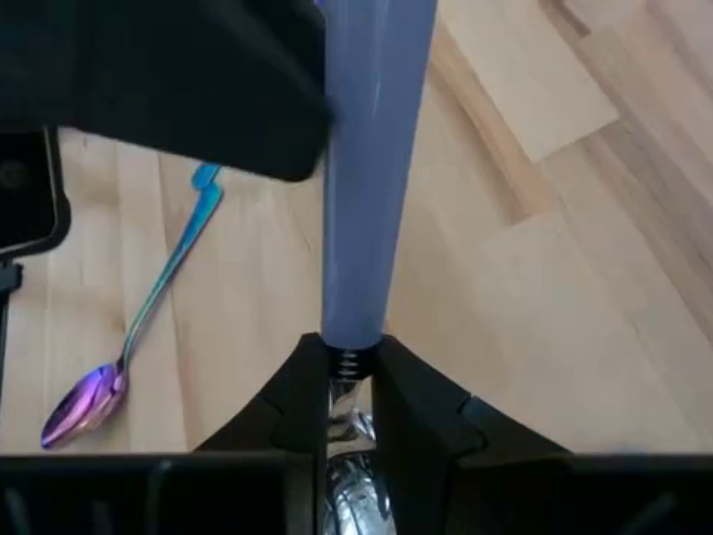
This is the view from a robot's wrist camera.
Length of the straight line joining the lilac handle at pixel (376, 164) and pixel (110, 213)? In centimetres, please. No need to be exact. Use a full sentence. The direct distance between the lilac handle at pixel (376, 164) and pixel (110, 213) works out to 37 cm.
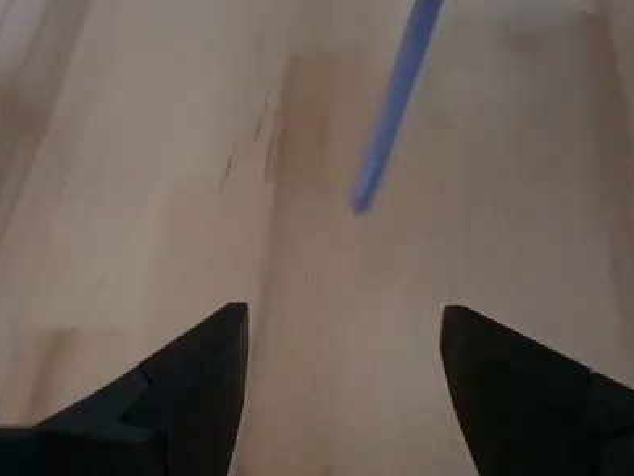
Length of the straight line joining pixel (342, 252) and pixel (612, 423)? In centimetres, please. No need to be exact. Use a full sentence. The direct distance between pixel (342, 252) and pixel (612, 423) works out to 14 cm.
